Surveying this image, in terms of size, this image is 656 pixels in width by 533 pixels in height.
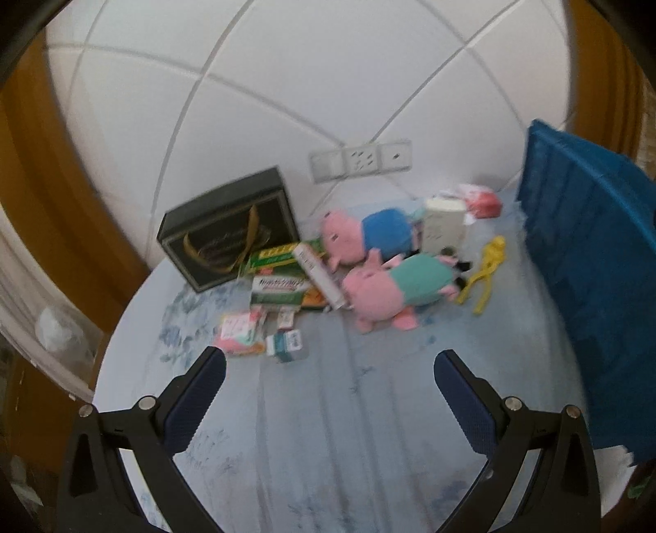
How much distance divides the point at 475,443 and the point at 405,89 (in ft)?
2.037

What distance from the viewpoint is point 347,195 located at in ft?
2.081

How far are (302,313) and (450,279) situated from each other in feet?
0.883

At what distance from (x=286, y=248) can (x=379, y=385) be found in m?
0.318

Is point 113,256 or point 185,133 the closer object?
point 185,133

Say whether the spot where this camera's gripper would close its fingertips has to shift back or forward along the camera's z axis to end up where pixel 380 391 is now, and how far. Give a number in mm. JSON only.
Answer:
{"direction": "forward", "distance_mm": 217}

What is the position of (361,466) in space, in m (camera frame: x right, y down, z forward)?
(0.047, 0.263, 0.276)

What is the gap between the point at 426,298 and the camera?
38.5cm

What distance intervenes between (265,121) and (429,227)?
41.5 cm

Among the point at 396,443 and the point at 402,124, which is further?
the point at 402,124

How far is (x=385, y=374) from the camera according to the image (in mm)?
364

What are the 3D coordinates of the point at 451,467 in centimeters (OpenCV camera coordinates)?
(17.4, 26.6, 24.6)

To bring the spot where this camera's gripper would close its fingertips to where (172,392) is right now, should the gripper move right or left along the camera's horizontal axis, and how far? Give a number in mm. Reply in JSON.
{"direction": "left", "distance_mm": 55}

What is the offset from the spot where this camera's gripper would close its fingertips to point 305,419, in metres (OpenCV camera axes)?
(-0.032, 0.178, 0.206)

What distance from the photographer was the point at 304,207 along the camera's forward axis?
25.60 inches

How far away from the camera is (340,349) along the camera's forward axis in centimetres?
40.7

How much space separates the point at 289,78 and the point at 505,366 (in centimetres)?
68.4

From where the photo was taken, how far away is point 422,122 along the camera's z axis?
0.493 metres

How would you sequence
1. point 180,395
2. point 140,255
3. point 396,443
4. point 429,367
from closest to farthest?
point 180,395 → point 396,443 → point 429,367 → point 140,255

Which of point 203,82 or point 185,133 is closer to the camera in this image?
point 203,82

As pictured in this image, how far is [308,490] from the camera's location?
26.1cm

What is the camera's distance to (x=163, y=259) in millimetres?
671

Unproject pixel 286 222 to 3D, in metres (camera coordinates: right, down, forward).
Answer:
(-0.081, -0.111, 0.497)

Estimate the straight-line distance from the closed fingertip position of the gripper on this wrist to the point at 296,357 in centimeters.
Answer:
29.0

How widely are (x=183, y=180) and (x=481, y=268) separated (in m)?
0.737

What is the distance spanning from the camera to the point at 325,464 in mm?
286

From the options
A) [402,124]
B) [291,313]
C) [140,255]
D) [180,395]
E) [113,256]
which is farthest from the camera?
[140,255]
